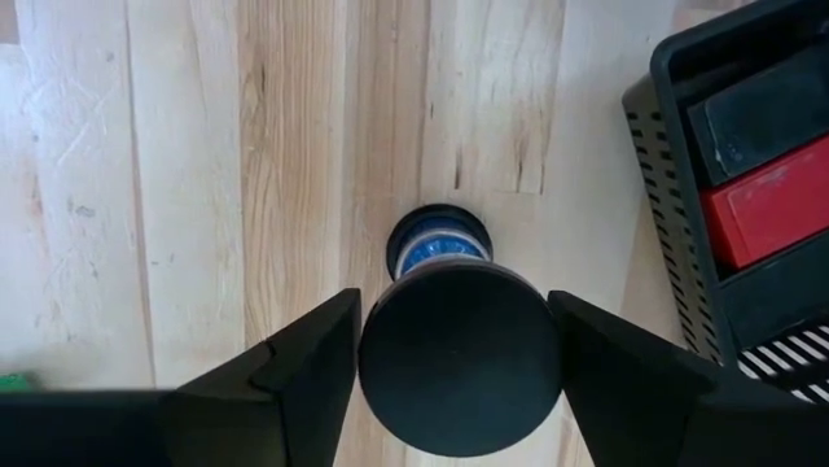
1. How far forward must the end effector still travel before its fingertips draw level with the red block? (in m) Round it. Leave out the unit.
0.06
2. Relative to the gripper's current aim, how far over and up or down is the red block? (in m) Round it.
right by 0.13, up by 0.01
